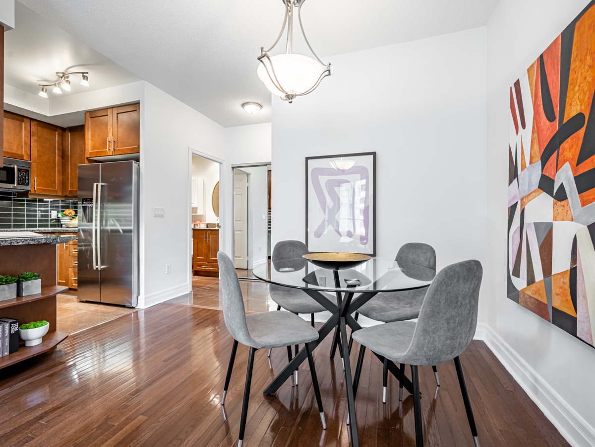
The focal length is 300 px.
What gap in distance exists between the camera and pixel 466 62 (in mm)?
2717

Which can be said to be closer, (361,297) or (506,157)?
(361,297)

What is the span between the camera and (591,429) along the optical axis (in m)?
1.28

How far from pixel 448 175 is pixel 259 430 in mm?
2490

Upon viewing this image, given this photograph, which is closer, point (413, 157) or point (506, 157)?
point (506, 157)

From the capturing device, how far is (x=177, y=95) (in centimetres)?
403

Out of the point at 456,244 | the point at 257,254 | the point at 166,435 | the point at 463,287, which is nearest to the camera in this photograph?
the point at 463,287

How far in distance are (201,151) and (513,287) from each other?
14.0 feet

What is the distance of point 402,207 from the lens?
2885 millimetres

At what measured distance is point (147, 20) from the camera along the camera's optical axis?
8.32 feet

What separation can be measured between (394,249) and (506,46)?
1.80 metres

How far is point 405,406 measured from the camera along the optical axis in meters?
1.70

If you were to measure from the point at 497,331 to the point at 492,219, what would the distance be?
2.96 feet

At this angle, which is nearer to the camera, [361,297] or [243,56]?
[361,297]

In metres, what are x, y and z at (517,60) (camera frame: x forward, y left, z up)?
(2.06, -1.51, 1.11)

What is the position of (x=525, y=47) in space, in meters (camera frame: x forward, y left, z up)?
(1.94, -1.47, 1.13)

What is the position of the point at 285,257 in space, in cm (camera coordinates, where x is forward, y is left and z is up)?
(260, 10, -29)

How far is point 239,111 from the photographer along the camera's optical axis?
15.0 ft

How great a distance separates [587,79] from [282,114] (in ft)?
8.33

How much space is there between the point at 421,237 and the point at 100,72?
3974mm

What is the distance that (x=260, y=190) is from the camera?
6.29m

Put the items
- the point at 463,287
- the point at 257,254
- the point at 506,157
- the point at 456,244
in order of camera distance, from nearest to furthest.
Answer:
the point at 463,287
the point at 506,157
the point at 456,244
the point at 257,254

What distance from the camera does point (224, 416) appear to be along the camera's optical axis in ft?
5.22
